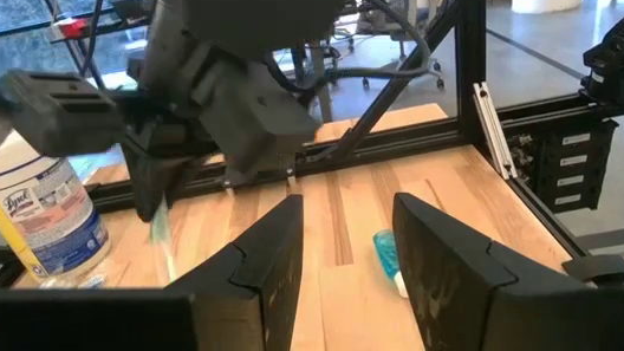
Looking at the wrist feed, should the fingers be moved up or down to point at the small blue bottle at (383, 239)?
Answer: down
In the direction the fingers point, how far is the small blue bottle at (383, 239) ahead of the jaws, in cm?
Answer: 29.5
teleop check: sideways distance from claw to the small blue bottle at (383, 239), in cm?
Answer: right: 6.9
